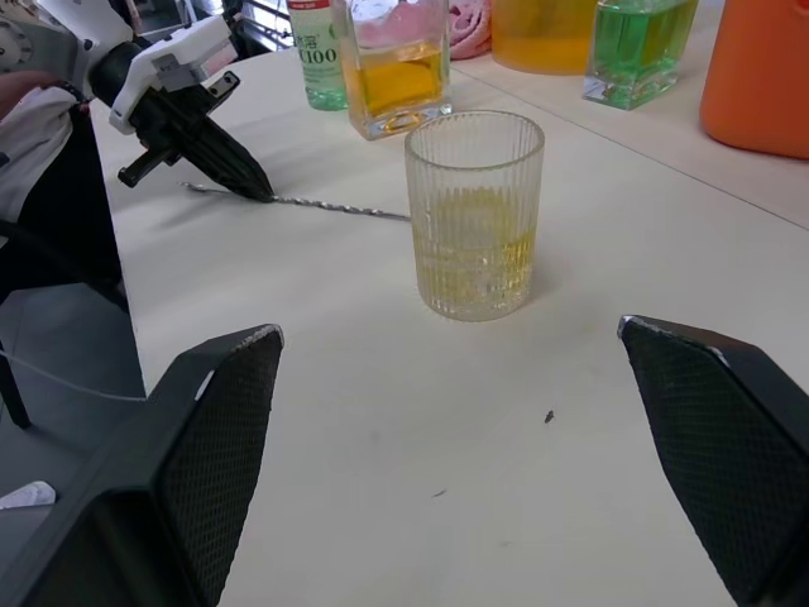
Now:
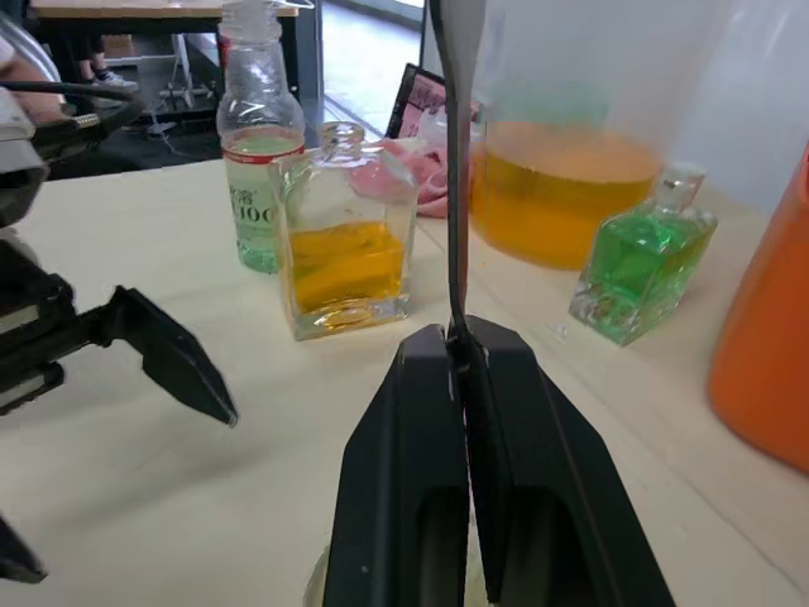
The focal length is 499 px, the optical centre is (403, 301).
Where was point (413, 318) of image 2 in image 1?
[456, 115]
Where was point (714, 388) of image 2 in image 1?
[702, 113]
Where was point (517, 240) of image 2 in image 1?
[534, 57]
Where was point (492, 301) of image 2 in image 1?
[518, 100]
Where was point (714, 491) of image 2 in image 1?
[702, 174]
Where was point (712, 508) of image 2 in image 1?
[699, 183]
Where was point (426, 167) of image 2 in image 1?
[448, 21]
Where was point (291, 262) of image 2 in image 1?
[358, 71]
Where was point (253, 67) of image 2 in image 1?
out of view
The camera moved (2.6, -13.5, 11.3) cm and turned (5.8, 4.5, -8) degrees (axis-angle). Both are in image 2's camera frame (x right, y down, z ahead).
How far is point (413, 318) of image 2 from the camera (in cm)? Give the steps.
In image 1: (456, 115)
Lens distortion: small
Without the rotation = (456, 115) rotated by (-5.8, -4.5, 8) degrees = (437, 178)
Shift in y = 178 - 318 = -140 px
Pixels from centre = 178 - 301 = -123 px
Depth = (focal length × move down - pixels from centre × move ahead) / shift = (499 × (-13.5) - (-123) × 11.3) / (-140) = (-6736.5 - (-1389.9)) / (-140) = -5346.6 / (-140) = 38.2 cm
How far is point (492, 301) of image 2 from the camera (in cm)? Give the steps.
In image 1: (518, 100)
Lens distortion: small
Without the rotation = (518, 100) rotated by (-5.8, -4.5, 8) degrees = (496, 173)
Shift in y = 173 - 301 = -128 px
Pixels from centre = 173 - 301 = -128 px
Depth = (focal length × move down - pixels from centre × move ahead) / shift = (499 × (-13.5) - (-128) × 11.3) / (-128) = (-6736.5 - (-1446.4)) / (-128) = -5290.1 / (-128) = 41.3 cm
